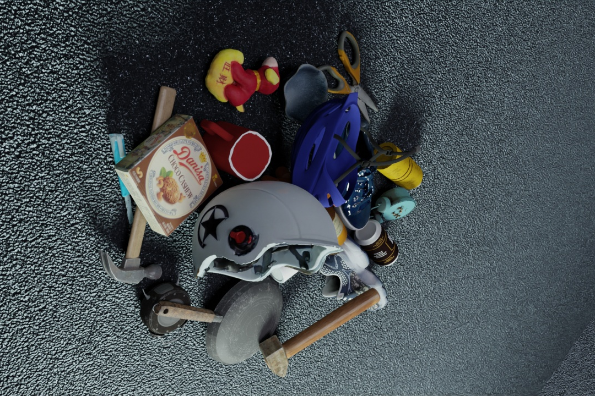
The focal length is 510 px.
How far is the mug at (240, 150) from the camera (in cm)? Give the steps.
Edges: (202, 138), (270, 161)
True size ≈ 12.3 cm
Size in the image = √((270 − 202)² + (161 − 138)²) = 72 px
Distance from the camera = focal length × true size / size in the image = 510 × 12.3 / 72 = 87.1 cm
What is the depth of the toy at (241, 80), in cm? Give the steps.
Edges: (204, 80), (280, 80)
True size ≈ 13.0 cm
Size in the image = 280 − 204 = 76 px
Distance from the camera = focal length × true size / size in the image = 510 × 13.0 / 76 = 87.2 cm
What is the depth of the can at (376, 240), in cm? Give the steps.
Edges: (363, 227), (393, 263)
True size ≈ 11.5 cm
Size in the image = √((393 − 363)² + (263 − 227)²) = 47 px
Distance from the camera = focal length × true size / size in the image = 510 × 11.5 / 47 = 124.8 cm
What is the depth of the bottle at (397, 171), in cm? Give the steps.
Edges: (379, 146), (422, 179)
True size ≈ 13.0 cm
Size in the image = √((422 − 379)² + (179 − 146)²) = 54 px
Distance from the camera = focal length × true size / size in the image = 510 × 13.0 / 54 = 122.8 cm
